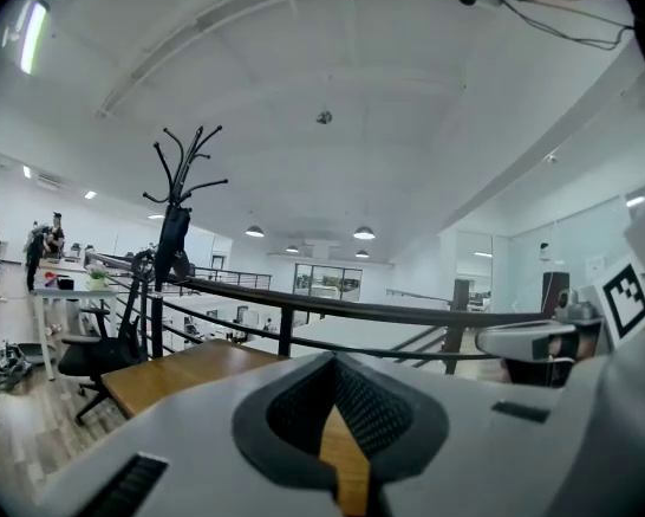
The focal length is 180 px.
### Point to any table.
(x=174, y=372)

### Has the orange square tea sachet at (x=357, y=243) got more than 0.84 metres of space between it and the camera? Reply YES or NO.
I can't see the orange square tea sachet here.

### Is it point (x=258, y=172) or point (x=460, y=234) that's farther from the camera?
Point (x=258, y=172).

